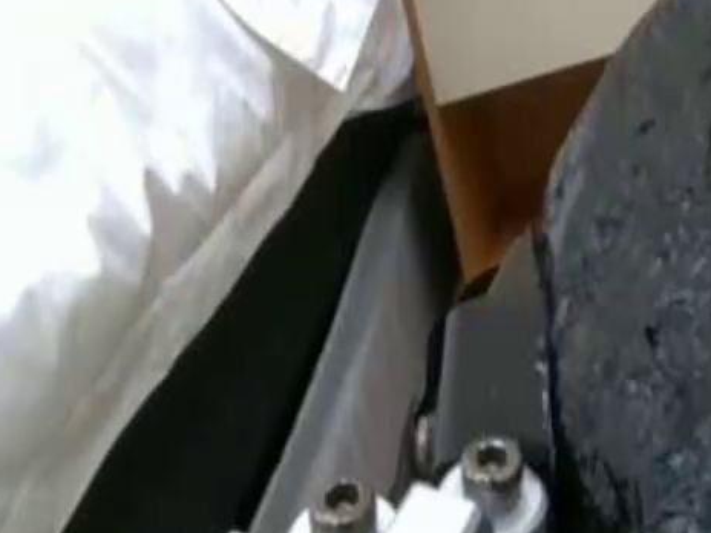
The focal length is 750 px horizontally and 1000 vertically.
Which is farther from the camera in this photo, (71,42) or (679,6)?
(71,42)

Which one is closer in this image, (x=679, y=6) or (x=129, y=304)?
(x=679, y=6)

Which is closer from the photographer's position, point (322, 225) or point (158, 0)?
point (158, 0)

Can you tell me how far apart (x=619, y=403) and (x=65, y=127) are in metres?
0.40

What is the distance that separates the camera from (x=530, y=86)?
3.874ft

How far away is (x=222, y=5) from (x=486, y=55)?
374mm

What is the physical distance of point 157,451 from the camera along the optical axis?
505 mm

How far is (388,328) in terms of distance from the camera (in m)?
0.83

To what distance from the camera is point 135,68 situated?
507 mm

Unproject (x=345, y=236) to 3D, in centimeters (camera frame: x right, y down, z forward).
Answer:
(-0.7, -2.5, 85.6)

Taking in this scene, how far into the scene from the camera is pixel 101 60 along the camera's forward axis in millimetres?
485

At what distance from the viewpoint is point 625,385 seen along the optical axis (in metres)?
0.10

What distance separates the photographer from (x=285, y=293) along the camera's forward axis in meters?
0.70

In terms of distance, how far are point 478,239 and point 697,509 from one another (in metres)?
0.94

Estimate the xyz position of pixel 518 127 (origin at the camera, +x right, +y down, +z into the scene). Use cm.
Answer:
(27.2, -17.3, 121.6)

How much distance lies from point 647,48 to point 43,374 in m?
0.32

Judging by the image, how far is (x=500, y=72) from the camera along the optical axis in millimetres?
879

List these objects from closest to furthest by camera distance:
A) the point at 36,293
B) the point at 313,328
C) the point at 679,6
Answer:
the point at 679,6 → the point at 36,293 → the point at 313,328

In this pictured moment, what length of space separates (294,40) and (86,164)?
0.23 meters

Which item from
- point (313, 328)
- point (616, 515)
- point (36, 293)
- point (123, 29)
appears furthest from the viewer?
point (313, 328)

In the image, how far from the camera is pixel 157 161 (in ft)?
1.60

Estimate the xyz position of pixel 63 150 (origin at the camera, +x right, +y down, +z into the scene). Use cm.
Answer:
(-15.0, -4.5, 42.9)

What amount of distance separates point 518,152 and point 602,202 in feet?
3.77
